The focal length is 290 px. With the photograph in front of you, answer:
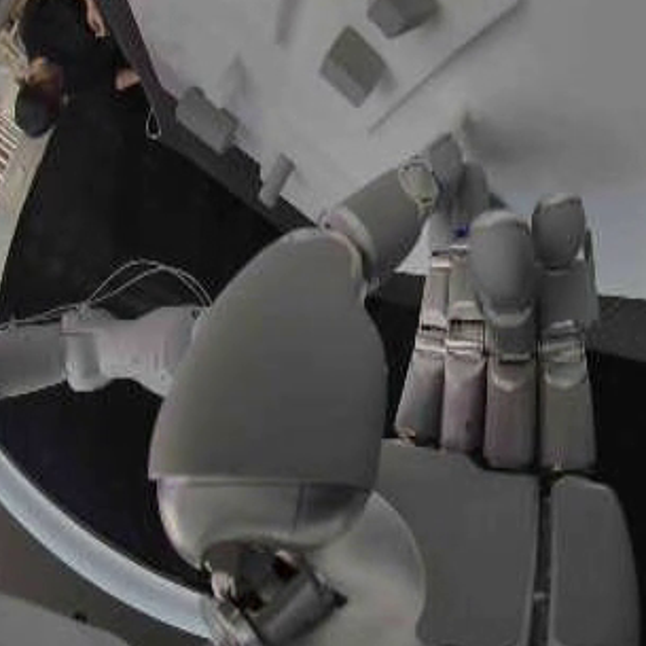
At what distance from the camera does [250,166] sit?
1.167 ft

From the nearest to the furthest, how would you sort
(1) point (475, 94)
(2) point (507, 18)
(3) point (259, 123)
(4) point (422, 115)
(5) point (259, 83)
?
(2) point (507, 18) < (1) point (475, 94) < (4) point (422, 115) < (5) point (259, 83) < (3) point (259, 123)

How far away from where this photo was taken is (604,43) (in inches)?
1.49

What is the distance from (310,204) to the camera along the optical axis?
0.30 m

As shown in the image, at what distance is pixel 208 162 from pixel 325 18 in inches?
18.10

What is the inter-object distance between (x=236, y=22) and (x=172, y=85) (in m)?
0.20

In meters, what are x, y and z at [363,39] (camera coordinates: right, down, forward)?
(0.012, -0.088, 0.090)

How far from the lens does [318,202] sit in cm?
28.1

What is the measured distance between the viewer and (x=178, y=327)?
0.40m

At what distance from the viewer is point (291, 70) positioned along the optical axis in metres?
0.14

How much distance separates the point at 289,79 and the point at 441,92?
0.10 metres

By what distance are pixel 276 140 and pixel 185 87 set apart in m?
0.14

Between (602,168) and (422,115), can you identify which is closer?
(602,168)

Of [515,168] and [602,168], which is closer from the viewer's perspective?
[602,168]

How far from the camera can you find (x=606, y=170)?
0.07 meters

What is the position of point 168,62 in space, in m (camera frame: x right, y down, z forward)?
(-0.133, -0.157, 0.179)

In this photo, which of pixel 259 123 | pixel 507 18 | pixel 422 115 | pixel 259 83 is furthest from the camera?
pixel 259 123

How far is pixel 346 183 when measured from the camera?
8.72 inches

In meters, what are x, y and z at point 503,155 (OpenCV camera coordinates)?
(0.081, -0.061, 0.105)

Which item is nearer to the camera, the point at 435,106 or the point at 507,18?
the point at 507,18

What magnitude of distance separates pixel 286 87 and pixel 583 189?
0.17 m

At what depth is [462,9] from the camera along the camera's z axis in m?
0.06

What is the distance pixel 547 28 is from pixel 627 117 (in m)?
0.04
